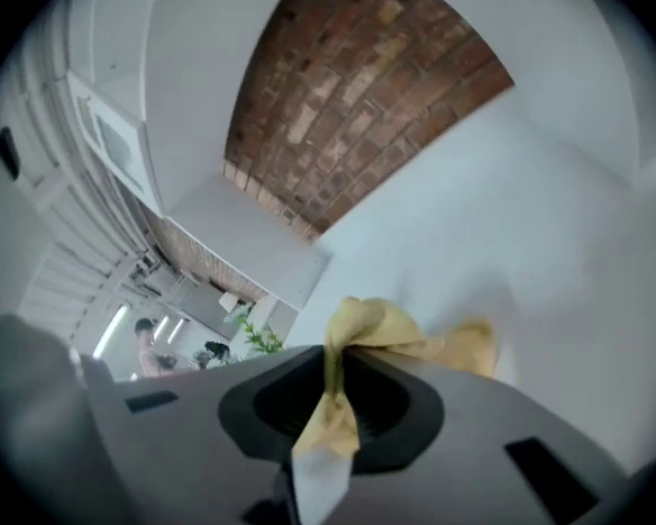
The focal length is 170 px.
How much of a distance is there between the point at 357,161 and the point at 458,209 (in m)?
0.29

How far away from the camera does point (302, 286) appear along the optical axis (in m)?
0.56

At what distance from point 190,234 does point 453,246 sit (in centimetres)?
60.6

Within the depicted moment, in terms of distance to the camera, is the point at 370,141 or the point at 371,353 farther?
the point at 370,141

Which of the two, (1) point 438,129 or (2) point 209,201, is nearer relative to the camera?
(1) point 438,129

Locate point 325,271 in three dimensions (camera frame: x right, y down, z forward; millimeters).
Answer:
(-9, 31, 576)

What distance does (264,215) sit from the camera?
55.8 centimetres

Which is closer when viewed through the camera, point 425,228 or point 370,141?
point 425,228

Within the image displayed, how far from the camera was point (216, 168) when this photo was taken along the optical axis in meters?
0.46

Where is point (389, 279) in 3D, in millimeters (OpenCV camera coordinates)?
(110, 30, 294)

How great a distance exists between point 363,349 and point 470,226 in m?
0.24

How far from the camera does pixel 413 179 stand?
0.32 meters

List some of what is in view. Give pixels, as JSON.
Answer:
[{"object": "yellow cloth", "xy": [407, 337]}]

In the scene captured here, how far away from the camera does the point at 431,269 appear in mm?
226

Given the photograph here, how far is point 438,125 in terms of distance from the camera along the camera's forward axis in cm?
27.0

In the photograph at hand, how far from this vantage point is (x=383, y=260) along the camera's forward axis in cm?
34.3

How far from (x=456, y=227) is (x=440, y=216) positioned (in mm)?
51

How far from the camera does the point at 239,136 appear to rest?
448 mm
